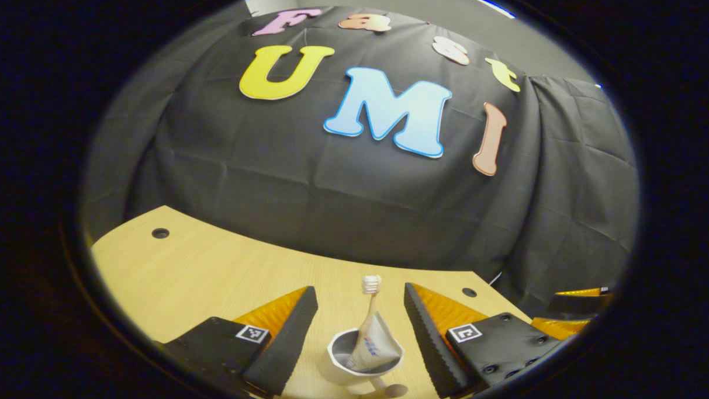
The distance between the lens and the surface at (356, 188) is 23 inches.
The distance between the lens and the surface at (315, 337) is 8 inches.
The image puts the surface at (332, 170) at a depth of 23 inches.
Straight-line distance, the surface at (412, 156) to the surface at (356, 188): 9 inches.
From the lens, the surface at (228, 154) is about 21 inches away.
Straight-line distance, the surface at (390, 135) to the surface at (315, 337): 25 inches.
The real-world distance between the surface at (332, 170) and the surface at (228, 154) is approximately 15 inches.
